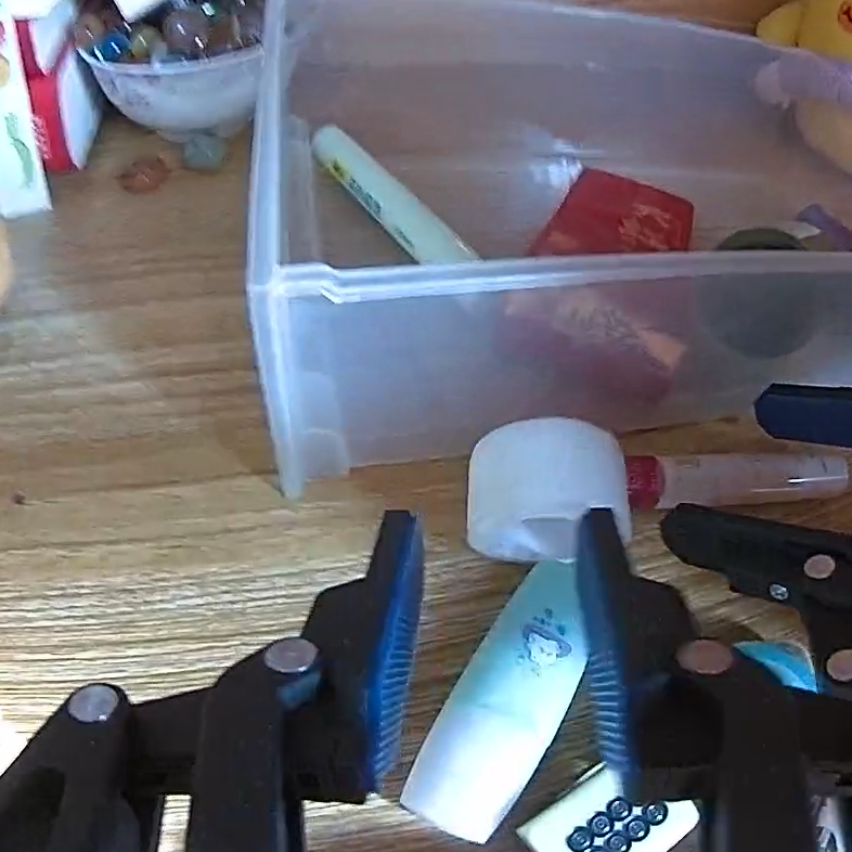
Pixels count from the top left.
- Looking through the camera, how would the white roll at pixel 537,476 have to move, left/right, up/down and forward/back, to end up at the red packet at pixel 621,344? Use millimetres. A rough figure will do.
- Right: 21 millimetres, then up: 30 millimetres, then forward: 13 millimetres
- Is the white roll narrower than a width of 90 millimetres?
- Yes
